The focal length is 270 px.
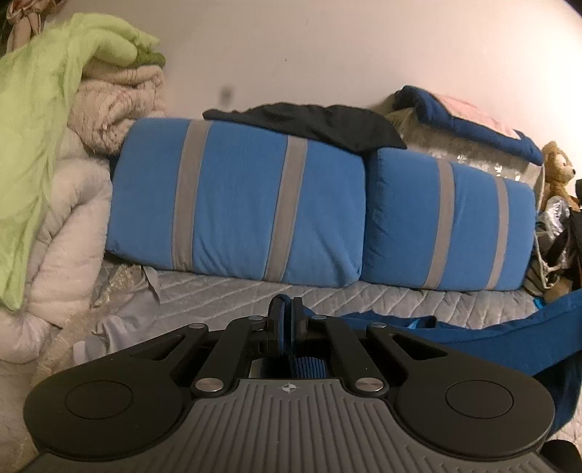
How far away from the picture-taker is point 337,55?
721 mm

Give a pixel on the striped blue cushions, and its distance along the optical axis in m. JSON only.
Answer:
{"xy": [236, 204], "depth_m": 0.520}

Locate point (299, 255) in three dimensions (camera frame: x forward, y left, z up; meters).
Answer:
(0.558, -0.023, -0.027)

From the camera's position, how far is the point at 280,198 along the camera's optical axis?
535mm

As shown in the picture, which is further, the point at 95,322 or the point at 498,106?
the point at 498,106

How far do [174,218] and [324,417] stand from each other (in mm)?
514

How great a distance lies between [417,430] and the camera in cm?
4.1

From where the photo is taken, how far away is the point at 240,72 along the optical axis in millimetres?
747

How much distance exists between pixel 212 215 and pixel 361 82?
66.0cm

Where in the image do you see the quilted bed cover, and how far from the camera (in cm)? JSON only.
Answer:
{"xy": [400, 298], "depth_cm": 57.4}

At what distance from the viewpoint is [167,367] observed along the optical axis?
64mm

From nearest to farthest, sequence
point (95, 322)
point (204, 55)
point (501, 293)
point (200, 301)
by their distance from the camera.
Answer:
point (95, 322) → point (200, 301) → point (501, 293) → point (204, 55)

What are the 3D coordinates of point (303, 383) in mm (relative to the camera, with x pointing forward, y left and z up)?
(61, -4, -35)

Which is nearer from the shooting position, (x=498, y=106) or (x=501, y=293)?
(x=501, y=293)

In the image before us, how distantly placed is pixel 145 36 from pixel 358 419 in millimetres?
855

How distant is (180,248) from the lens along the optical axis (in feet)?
1.701

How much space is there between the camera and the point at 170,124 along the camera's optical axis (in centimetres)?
49.8

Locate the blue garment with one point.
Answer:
(509, 349)

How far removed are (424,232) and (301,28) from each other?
0.744 meters

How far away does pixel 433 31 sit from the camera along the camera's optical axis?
0.644 m
